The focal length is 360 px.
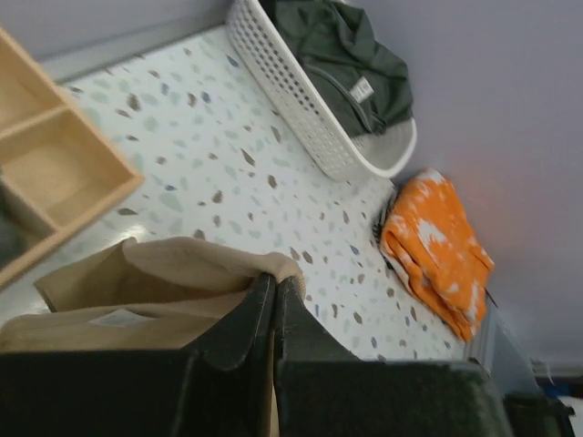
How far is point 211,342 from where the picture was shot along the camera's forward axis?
0.077 m

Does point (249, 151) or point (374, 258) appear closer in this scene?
point (249, 151)

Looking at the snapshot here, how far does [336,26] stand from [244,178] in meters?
0.277

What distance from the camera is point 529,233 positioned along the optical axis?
68.9 cm

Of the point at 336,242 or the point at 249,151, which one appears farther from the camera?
the point at 336,242

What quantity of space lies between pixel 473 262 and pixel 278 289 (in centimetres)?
66.0

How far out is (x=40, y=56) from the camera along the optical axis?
33.3 centimetres

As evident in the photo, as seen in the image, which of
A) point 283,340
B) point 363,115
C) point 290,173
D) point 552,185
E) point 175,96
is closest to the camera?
point 283,340

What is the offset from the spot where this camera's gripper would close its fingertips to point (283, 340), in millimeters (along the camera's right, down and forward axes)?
(5, 2, -69)

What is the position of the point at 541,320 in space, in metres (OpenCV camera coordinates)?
(0.551, 0.223, 0.792)

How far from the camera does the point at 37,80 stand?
0.273 metres

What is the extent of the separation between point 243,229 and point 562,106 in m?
0.529

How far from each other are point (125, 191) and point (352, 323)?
34.6cm

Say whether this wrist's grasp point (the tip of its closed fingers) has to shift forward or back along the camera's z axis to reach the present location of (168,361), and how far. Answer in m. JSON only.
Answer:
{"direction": "back", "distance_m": 0.115}

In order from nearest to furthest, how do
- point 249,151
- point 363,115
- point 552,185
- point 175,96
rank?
point 175,96 → point 249,151 → point 363,115 → point 552,185

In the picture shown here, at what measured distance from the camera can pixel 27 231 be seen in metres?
0.260

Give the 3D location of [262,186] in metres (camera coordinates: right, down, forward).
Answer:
(-0.045, -0.046, 0.463)

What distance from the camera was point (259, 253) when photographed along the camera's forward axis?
427mm

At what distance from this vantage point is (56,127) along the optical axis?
0.942 feet

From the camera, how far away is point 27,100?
282mm

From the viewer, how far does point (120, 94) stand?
36.9 centimetres

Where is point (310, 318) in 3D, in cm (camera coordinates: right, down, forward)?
(0.3, 2.6, 9.5)

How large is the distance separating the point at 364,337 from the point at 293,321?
448mm

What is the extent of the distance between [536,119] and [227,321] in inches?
26.04

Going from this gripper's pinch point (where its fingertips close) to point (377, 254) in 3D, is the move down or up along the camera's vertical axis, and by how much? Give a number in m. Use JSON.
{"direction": "down", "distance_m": 0.030}

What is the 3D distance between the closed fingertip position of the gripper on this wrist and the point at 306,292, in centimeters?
31.9

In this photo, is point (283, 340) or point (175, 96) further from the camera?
point (175, 96)
